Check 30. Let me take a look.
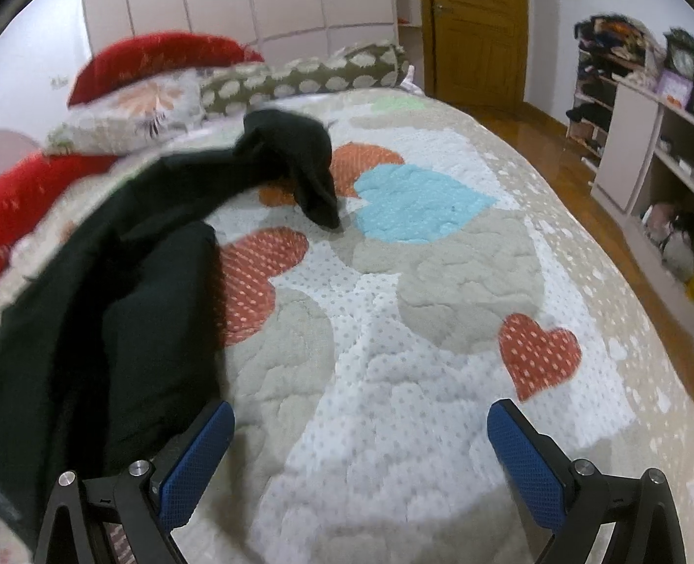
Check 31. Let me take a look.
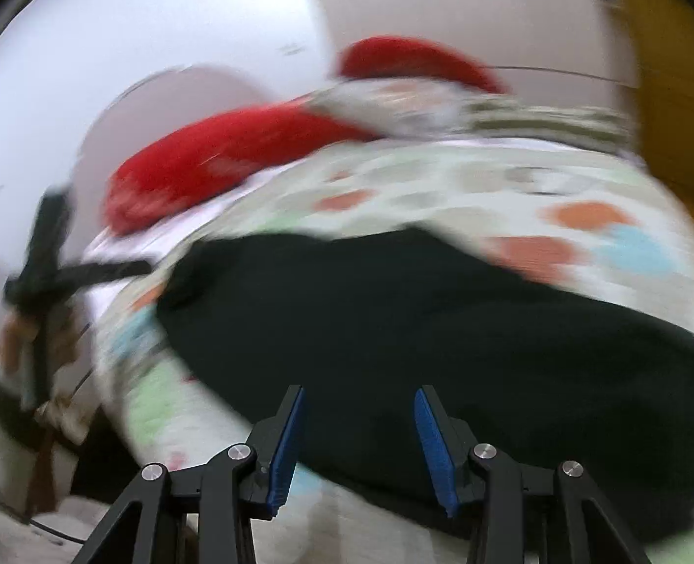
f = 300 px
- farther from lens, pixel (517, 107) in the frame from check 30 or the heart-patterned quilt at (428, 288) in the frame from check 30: Pixel (517, 107) in the frame from check 30
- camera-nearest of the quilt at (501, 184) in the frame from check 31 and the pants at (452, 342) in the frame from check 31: The pants
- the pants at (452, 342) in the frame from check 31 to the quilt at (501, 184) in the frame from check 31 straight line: 13 inches
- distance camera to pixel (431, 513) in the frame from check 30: 3 inches
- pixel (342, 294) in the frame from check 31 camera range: 10 inches
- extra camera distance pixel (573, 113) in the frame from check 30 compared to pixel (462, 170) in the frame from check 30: 43 inches
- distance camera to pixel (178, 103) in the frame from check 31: 49 inches
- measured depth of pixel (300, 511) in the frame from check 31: 5 inches
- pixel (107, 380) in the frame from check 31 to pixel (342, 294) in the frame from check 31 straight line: 13 inches
